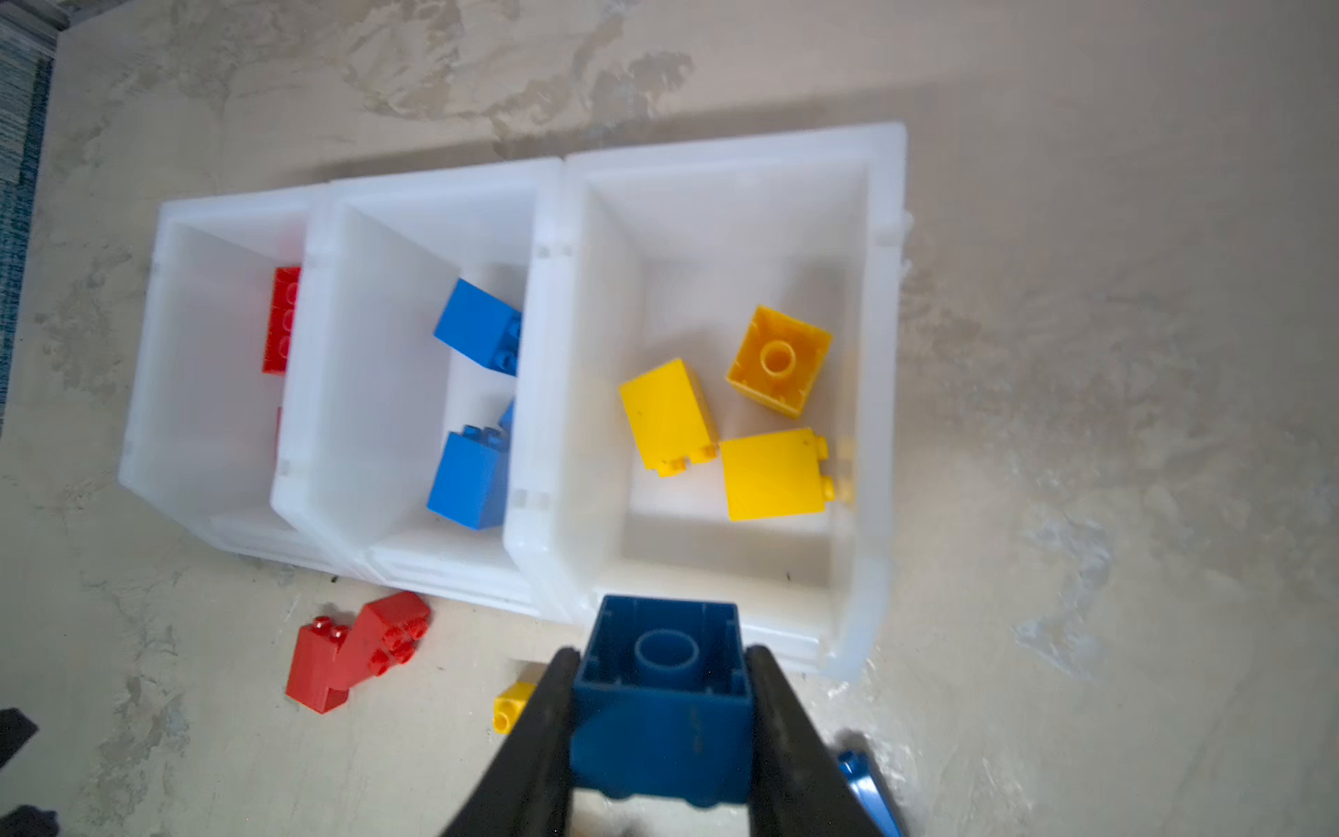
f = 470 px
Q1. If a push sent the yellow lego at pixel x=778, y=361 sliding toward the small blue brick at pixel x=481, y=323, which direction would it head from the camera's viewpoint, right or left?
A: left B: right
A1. A

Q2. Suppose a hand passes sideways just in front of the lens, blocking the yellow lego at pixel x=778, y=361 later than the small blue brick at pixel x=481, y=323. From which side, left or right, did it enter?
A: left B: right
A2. A

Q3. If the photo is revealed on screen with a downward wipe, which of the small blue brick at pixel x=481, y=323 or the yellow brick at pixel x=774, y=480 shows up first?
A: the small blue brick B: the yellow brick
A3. A

